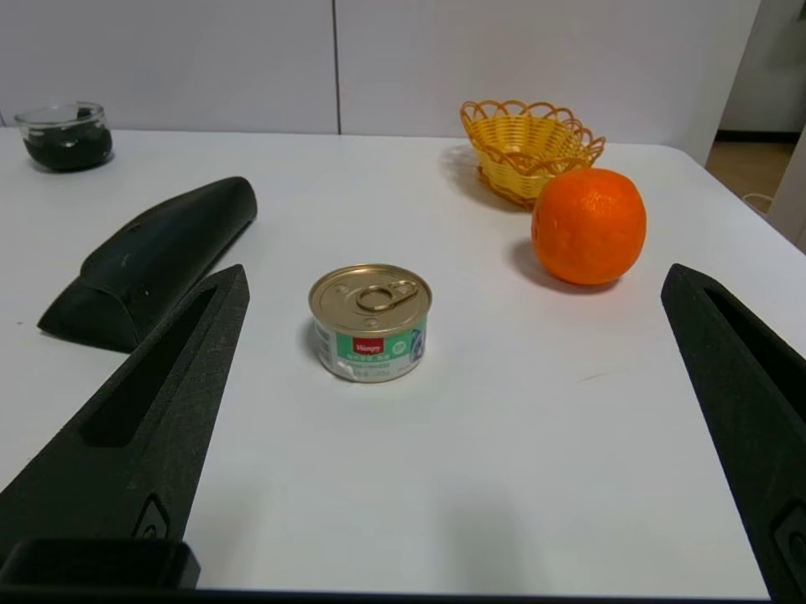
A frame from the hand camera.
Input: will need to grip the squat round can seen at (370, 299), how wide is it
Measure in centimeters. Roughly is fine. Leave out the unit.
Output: 6
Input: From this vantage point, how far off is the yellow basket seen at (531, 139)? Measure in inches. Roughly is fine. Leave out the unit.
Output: 22
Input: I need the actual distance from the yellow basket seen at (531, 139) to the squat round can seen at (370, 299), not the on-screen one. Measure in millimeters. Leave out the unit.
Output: 349
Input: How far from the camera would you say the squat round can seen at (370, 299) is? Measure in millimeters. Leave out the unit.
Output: 297
